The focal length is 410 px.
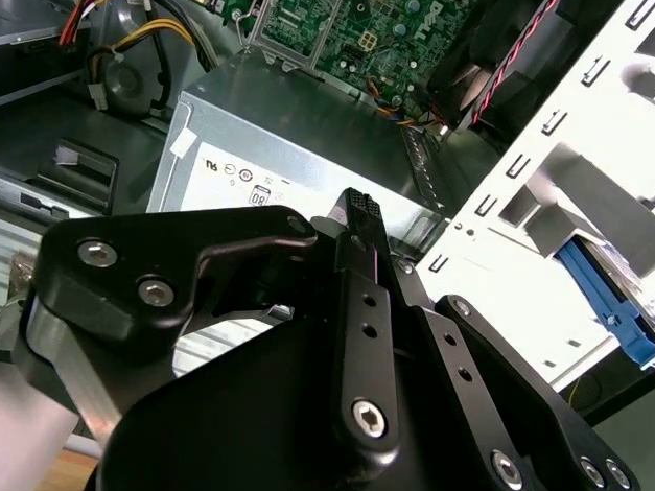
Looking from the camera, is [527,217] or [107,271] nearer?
[107,271]

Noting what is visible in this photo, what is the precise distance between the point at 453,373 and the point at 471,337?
0.029m

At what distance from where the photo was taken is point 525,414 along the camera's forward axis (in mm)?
93

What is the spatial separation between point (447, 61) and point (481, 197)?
107 millimetres

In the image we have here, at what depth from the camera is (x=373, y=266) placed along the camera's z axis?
0.376 feet

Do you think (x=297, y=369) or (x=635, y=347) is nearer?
(x=297, y=369)

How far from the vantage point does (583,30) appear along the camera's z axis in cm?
15.7

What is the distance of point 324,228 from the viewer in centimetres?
13.3

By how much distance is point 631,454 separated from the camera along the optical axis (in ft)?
5.431

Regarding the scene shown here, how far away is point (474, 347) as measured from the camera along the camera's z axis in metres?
0.108

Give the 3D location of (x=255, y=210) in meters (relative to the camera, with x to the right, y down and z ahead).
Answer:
(-0.019, -0.009, 0.111)

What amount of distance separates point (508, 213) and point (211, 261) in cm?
31.7

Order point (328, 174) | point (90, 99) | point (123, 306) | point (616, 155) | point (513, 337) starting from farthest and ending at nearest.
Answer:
1. point (513, 337)
2. point (616, 155)
3. point (90, 99)
4. point (328, 174)
5. point (123, 306)

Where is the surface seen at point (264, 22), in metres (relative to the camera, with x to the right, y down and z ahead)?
(-0.043, -0.152, 0.279)

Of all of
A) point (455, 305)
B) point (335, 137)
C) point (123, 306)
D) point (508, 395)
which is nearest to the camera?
point (123, 306)

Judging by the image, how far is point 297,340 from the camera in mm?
85

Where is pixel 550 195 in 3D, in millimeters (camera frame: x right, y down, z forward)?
(200, -45, 369)

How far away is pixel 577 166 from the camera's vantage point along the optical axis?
0.345 m

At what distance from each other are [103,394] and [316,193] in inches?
6.13

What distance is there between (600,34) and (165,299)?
17.3cm

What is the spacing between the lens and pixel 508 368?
100 millimetres

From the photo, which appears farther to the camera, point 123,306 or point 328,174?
point 328,174

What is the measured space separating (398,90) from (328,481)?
0.298 meters
